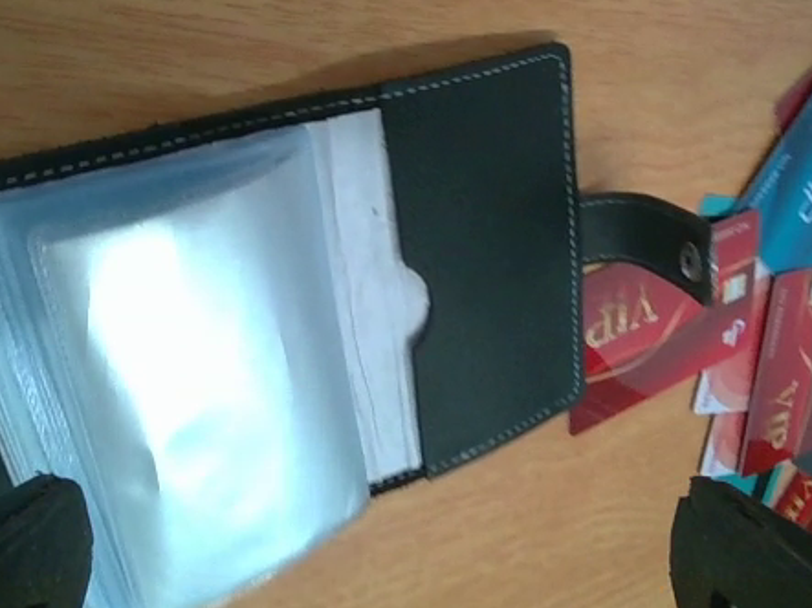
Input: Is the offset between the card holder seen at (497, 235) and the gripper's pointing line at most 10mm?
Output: No.
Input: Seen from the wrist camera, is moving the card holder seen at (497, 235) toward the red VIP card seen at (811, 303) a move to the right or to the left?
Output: Right.
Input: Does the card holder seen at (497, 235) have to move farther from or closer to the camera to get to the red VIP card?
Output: Farther.
